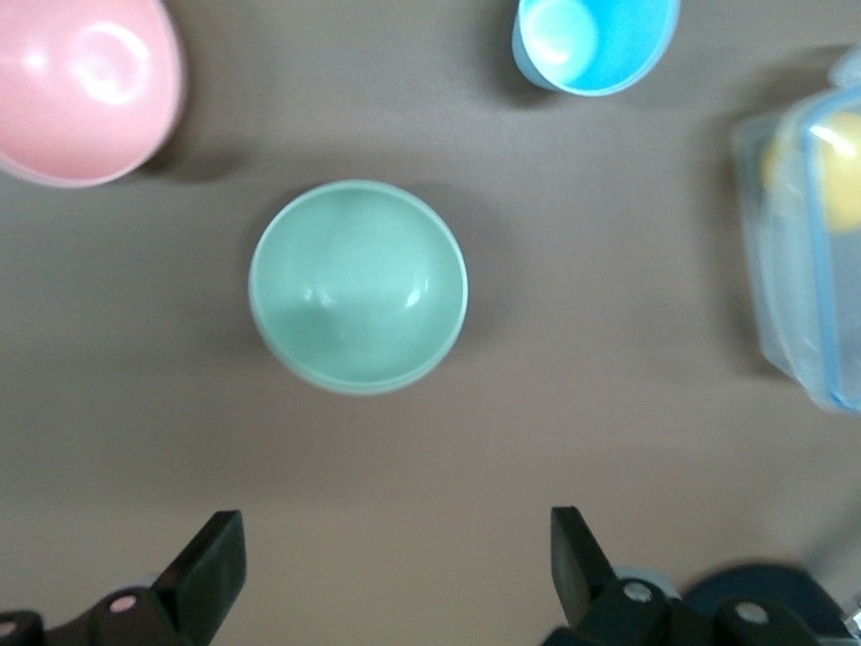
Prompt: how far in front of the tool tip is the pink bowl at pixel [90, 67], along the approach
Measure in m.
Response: roughly 0.180 m

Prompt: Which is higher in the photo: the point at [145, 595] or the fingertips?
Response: the fingertips

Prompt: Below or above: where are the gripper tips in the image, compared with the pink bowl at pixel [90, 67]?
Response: below

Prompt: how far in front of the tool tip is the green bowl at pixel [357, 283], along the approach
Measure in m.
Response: roughly 0.212 m

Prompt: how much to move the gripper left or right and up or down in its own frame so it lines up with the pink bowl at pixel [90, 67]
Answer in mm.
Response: left by 199 mm / up by 199 mm

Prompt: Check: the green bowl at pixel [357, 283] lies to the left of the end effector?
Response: yes

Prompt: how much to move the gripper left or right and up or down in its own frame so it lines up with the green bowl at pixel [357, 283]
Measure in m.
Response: left by 0.041 m / up by 0.065 m

